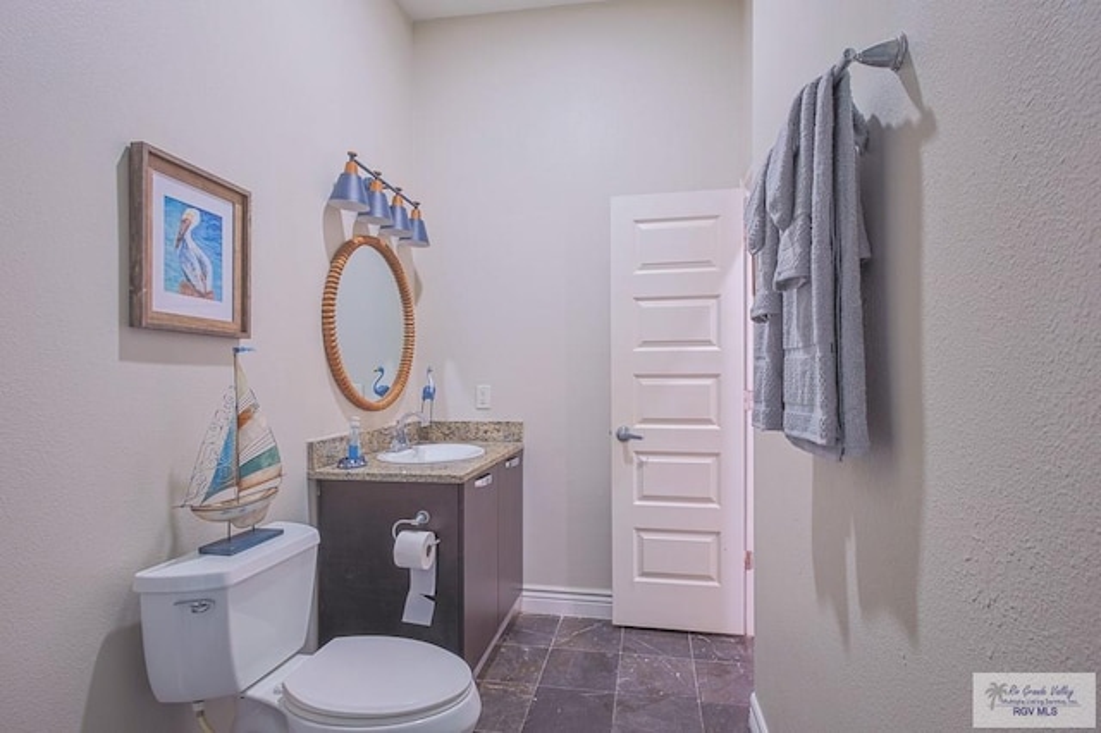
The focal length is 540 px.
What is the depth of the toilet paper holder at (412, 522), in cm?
181.2
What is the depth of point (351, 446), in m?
2.008
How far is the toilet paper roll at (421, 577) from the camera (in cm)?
177.7
